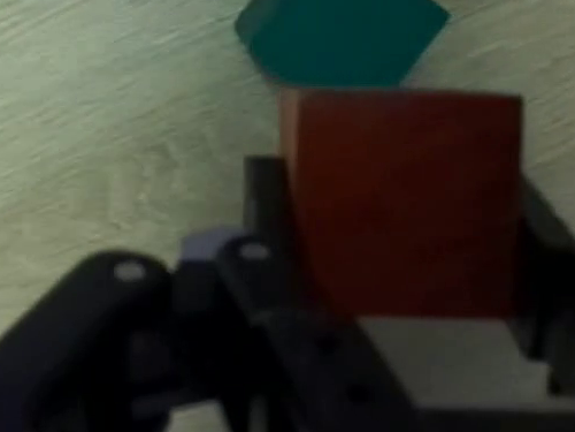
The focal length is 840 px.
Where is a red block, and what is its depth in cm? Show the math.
Position in the image: (403, 156)
Opposite edges: (398, 315), (401, 90)
Apparent span = √((401 - 398)² + (315 - 90)²) = 225 px
True span ≈ 3.9 cm
Distance = focal length · true span / apparent span = 840 · 3.9 / 225 = 14.6 cm
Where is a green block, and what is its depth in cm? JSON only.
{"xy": [340, 23], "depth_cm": 27.0}
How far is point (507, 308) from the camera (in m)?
0.145
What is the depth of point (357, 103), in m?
0.147
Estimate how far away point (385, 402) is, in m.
0.087
